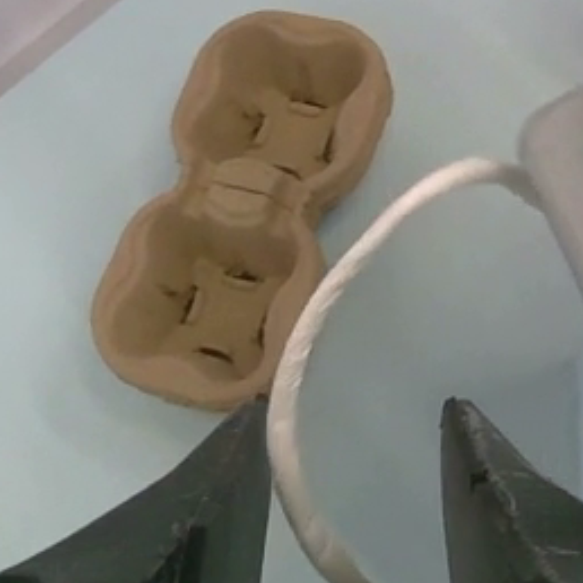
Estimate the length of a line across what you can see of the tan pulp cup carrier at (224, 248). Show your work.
Actual size ≈ 21.3 cm
Endpoints: (161, 397), (322, 18)
Size in pixels = √((322 − 161)² + (397 − 18)²) = 412 px
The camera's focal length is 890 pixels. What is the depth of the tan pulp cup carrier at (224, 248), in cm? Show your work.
Depth = focal length × actual size / size in pixels = 890 × 21.3 / 412 = 46.0 cm
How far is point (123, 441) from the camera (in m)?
0.469
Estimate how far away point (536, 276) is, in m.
0.466
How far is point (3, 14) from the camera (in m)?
0.555
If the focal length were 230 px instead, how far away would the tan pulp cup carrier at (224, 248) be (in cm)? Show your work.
Depth = focal length × actual size / size in pixels = 230 × 21.3 / 412 = 11.9 cm
